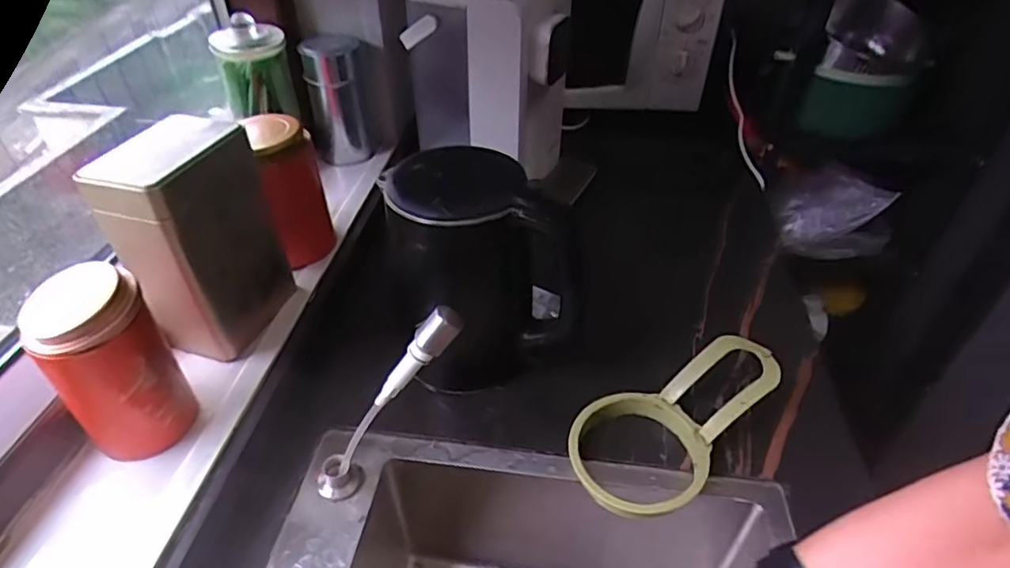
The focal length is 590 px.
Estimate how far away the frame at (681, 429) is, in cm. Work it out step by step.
Opposite edges: (575, 475), (781, 370)
Physical span ≈ 22.5 cm
Apparent span = √((781 - 575)² + (475 - 370)²) = 231 px
Distance from the camera = focal length × physical span / apparent span = 590 × 22.5 / 231 = 57.5 cm
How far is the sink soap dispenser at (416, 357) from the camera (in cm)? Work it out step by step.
Opposite edges: (449, 307), (324, 498)
Physical span ≈ 19.4 cm
Apparent span = √((449 - 324)² + (498 - 307)²) = 228 px
Distance from the camera = focal length × physical span / apparent span = 590 × 19.4 / 228 = 50.2 cm
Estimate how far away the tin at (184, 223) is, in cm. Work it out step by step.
Opposite edges: (122, 143), (245, 352)
Physical span ≈ 23.8 cm
Apparent span = √((245 - 122)² + (352 - 143)²) = 243 px
Distance from the camera = focal length × physical span / apparent span = 590 × 23.8 / 243 = 57.8 cm
